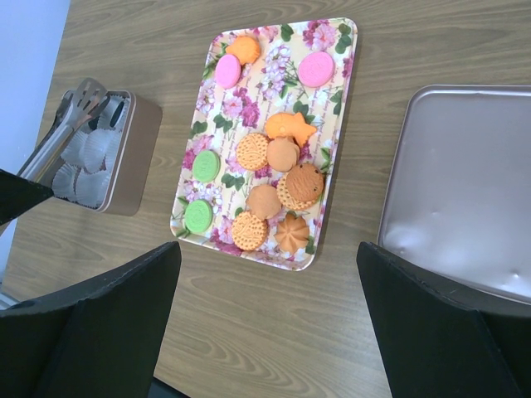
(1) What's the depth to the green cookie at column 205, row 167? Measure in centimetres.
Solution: In camera coordinates, the green cookie at column 205, row 167 has a depth of 43.9 cm.
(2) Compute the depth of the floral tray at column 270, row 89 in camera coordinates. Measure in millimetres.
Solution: Along the camera's viewing axis, the floral tray at column 270, row 89 is 416 mm out.
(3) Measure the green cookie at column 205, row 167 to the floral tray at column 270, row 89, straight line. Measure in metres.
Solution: The green cookie at column 205, row 167 and the floral tray at column 270, row 89 are 0.134 m apart.
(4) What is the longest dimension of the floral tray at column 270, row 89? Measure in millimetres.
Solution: Lengthwise, the floral tray at column 270, row 89 comes in at around 297 mm.
